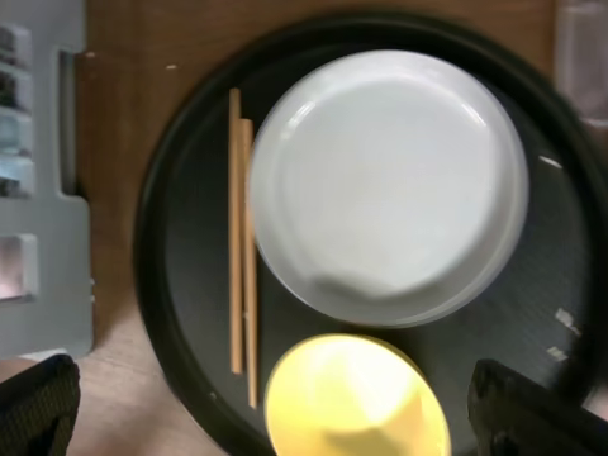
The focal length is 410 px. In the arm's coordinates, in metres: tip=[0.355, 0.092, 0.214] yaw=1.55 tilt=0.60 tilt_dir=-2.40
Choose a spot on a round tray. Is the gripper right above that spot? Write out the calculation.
Round tray: pixel (541, 323)
Spot straight below the gripper: (403, 274)
Offset right in the picture ≈ 0.085 m
Offset up in the picture ≈ -0.026 m
Picture right, in the arm's axes = (cos(yaw), sin(yaw)) = (cos(1.55), sin(1.55)) = (0.021, 1.000)
Picture up, in the arm's axes = (-sin(yaw), cos(yaw)) = (-1.000, 0.021)
Move = offset right * picture right + offset up * picture up = 0.085 * (0.021, 1.000) + (-0.026) * (-1.000, 0.021) = (0.028, 0.084) m
New position = tip + move = (0.355, 0.092) + (0.028, 0.084) = (0.383, 0.176) m
Distance to move = sqrt(0.028^2 + 0.084^2) = 0.089 m
Lined up (within 0.02 m)? 0.089 >= 0.02, so no
